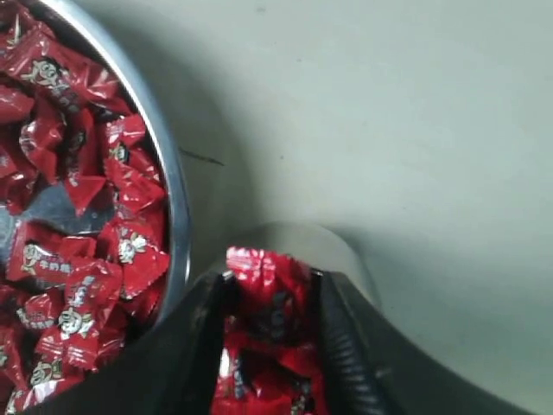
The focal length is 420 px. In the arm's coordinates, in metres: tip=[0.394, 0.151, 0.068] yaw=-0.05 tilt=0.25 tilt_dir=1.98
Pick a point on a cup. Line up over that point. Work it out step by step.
Cup: at (350, 251)
Going straight down, the gripper lands at: (273, 302)
Error right in the image ≈ 0.028 m
Error up in the image ≈ -0.008 m, ignoring height (the point only appears above the landing spot because of the viewpoint)
Image right, in the arm's axes = (cos(yaw), sin(yaw)) = (cos(-0.05), sin(-0.05)) = (0.999, -0.050)
Image up, in the arm's axes = (-sin(yaw), cos(yaw)) = (0.050, 0.999)
Move = error right × image right + error up × image up = 0.028 × (0.999, -0.050) + (-0.008) × (0.050, 0.999) = (0.028, -0.009) m
Goal = tip + move = (0.394, 0.151) + (0.028, -0.009) = (0.422, 0.142) m
Distance to move = √(0.028² + (-0.009)²) = 0.029 m
Lined up before the move (within 0.02 m)? 0.029 ≥ 0.02, so no
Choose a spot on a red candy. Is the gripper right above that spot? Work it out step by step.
Red candy: at (263, 269)
Going straight down, the gripper lands at: (273, 302)
Error right in the image ≈ -0.003 m
Error up in the image ≈ 0.011 m
Image right, in the arm's axes = (cos(yaw), sin(yaw)) = (cos(-0.05), sin(-0.05)) = (0.999, -0.050)
Image up, in the arm's axes = (-sin(yaw), cos(yaw)) = (0.050, 0.999)
Move = error right × image right + error up × image up = -0.003 × (0.999, -0.050) + 0.011 × (0.050, 0.999) = (-0.002, 0.011) m
Goal = tip + move = (0.394, 0.151) + (-0.002, 0.011) = (0.392, 0.162) m
Distance to move = √((-0.002)² + 0.011²) = 0.011 m
Lined up (within 0.02 m)? 0.011 < 0.02, so yes
